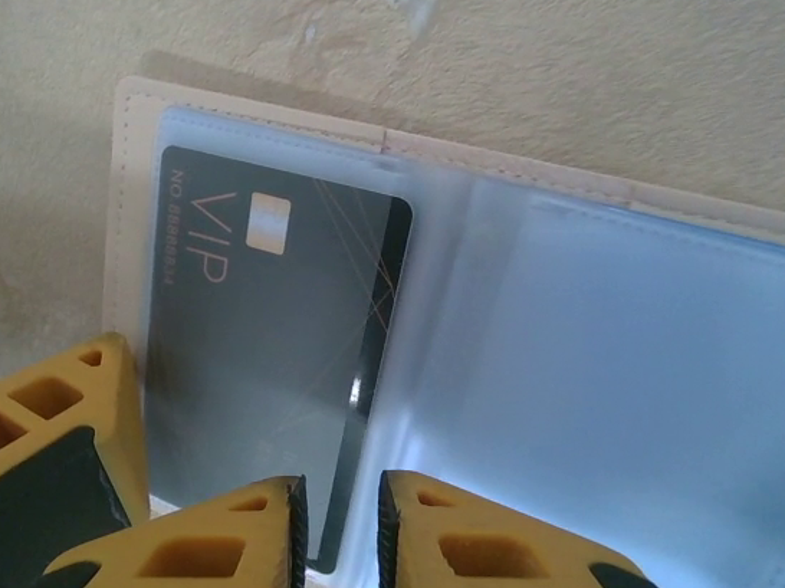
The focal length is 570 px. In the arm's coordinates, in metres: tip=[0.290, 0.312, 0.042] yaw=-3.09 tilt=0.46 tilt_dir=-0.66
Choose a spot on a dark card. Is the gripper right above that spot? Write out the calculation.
Dark card: pixel (278, 269)
Where the gripper would land: (391, 434)
Offset right in the image ~ -0.022 m
Offset up in the image ~ 0.034 m
Image right, in the arm's axes = (cos(yaw), sin(yaw)) = (cos(-3.09), sin(-3.09)) = (-0.999, -0.052)
Image up, in the arm's axes = (-sin(yaw), cos(yaw)) = (0.052, -0.999)
Move = offset right * image right + offset up * image up = -0.022 * (-0.999, -0.052) + 0.034 * (0.052, -0.999) = (0.024, -0.033) m
New position = tip + move = (0.290, 0.312) + (0.024, -0.033) = (0.314, 0.279) m
Length of the move = sqrt(0.024**2 + (-0.033)**2) = 0.041 m
Lined up (within 0.02 m)? 0.041 >= 0.02, so no
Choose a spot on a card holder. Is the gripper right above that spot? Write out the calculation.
Card holder: pixel (591, 363)
Where the gripper would land: (391, 434)
Offset right in the image ~ 0.038 m
Offset up in the image ~ 0.019 m
Image right, in the arm's axes = (cos(yaw), sin(yaw)) = (cos(-3.09), sin(-3.09)) = (-0.999, -0.052)
Image up, in the arm's axes = (-sin(yaw), cos(yaw)) = (0.052, -0.999)
Move = offset right * image right + offset up * image up = 0.038 * (-0.999, -0.052) + 0.019 * (0.052, -0.999) = (-0.037, -0.021) m
New position = tip + move = (0.290, 0.312) + (-0.037, -0.021) = (0.253, 0.291) m
Length of the move = sqrt((-0.037)**2 + (-0.021)**2) = 0.043 m
Lined up (within 0.02 m)? 0.043 >= 0.02, so no
